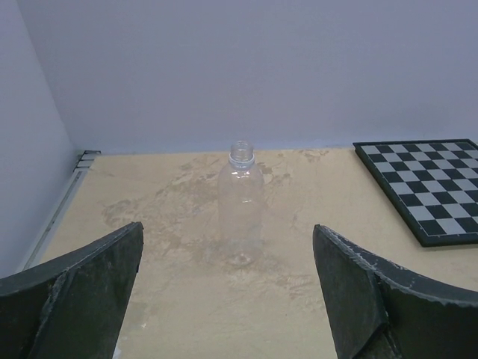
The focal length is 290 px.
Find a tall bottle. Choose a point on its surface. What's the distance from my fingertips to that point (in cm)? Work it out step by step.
Where the fingertips would meet: pixel (227, 230), depth: about 14.8 cm
Tall bottle: pixel (241, 179), depth: about 36.4 cm
Forward = object depth - fingertip depth = 36.4 - 14.8 = 21.6 cm
Right of the fingertips: about 0.5 cm
Down from the fingertips: about -2.7 cm
Straight-line distance = sqrt(forward^2 + right^2 + down^2) = sqrt(21.6^2 + 0.5^2 + (-2.7)^2) = 21.8 cm
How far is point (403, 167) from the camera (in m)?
0.640
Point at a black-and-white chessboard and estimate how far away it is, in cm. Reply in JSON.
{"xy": [427, 177], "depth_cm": 61.4}
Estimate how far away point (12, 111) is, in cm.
50.7
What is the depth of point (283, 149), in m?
0.728
